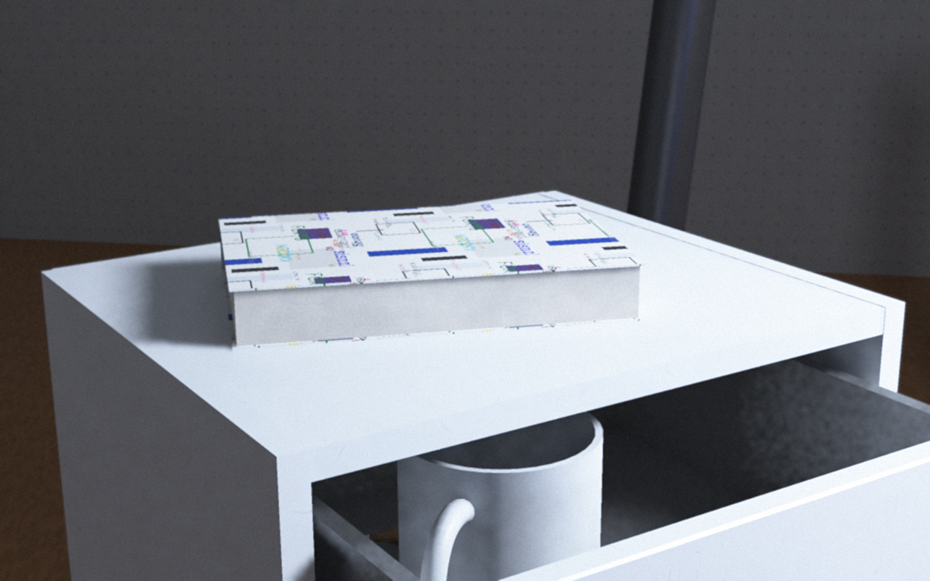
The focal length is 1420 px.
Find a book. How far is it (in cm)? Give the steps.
Pixel: (422, 273)
Edge pixels: (224, 284), (635, 255)
Size in the image = sqrt((635 - 224)^2 + (284 - 255)^2) = 412 px
Actual size ≈ 18.4 cm
Depth = focal length * actual size / size in the image = 1420 * 18.4 / 412 = 63.4 cm
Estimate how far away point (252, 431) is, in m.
0.52
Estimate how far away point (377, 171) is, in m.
4.67
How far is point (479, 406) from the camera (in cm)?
54.1
